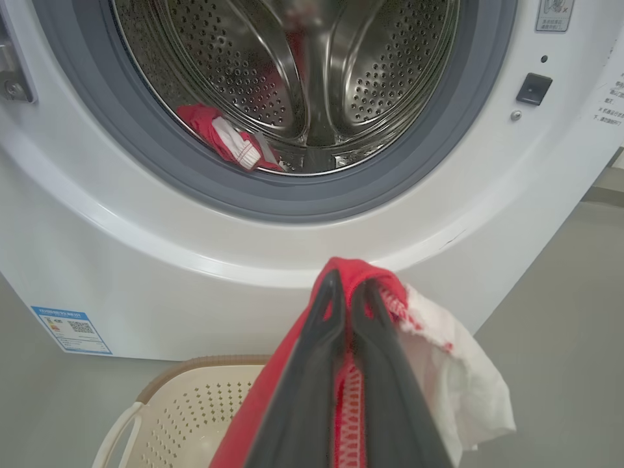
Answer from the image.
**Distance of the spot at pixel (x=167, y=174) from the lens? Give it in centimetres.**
31.4 cm

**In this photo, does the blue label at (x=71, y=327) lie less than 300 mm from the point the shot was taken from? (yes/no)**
no

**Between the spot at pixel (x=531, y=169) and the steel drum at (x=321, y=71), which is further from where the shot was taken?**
the steel drum at (x=321, y=71)

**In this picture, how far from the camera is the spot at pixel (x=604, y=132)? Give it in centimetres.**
24.1 cm

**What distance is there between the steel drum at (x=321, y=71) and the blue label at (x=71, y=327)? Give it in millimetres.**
565 mm

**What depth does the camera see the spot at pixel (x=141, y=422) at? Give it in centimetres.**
34.4 cm

